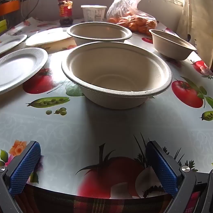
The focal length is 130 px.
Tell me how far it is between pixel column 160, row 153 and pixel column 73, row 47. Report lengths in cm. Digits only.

27.6

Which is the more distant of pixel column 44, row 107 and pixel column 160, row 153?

pixel column 44, row 107

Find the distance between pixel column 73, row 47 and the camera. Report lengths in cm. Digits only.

26.5

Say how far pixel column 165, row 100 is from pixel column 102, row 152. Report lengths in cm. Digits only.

11.6

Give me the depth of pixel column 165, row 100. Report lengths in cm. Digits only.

16.7

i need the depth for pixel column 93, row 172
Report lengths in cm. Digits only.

9.8

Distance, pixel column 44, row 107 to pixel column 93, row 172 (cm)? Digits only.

9.7

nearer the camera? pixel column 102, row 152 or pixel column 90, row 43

pixel column 102, row 152

